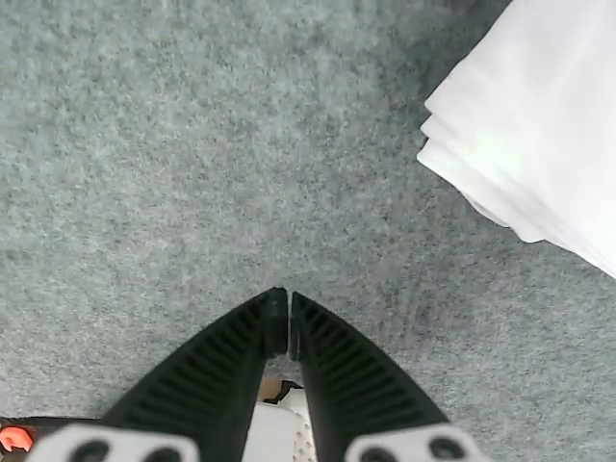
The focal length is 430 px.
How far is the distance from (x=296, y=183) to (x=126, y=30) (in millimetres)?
89

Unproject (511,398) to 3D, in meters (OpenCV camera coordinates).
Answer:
(0.117, 0.101, 0.263)

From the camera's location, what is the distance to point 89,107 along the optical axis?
183 mm

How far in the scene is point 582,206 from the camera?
166 mm

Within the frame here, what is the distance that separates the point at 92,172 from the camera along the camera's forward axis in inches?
7.81

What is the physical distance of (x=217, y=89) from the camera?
0.18 meters

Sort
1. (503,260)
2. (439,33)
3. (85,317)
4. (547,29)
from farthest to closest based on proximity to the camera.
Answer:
(85,317) → (503,260) → (439,33) → (547,29)

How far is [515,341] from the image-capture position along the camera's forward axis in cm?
24.0

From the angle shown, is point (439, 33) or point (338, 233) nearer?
point (439, 33)

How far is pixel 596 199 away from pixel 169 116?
174 millimetres

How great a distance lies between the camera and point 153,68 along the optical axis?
17.4cm

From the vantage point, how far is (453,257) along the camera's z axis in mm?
213

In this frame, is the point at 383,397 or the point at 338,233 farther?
the point at 338,233

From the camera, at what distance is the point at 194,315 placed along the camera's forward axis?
0.24m

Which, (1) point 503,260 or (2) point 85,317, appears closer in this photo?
(1) point 503,260

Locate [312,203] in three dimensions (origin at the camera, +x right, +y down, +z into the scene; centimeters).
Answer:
(-0.2, -1.3, 20.1)

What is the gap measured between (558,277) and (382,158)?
111 millimetres

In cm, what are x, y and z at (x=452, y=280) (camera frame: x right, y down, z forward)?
(6.9, 2.5, 22.0)

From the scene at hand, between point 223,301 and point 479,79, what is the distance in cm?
16.2

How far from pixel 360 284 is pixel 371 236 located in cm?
2.9

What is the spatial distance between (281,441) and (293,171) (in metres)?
0.15

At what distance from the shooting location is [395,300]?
0.23m

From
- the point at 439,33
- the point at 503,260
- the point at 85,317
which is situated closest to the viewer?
the point at 439,33
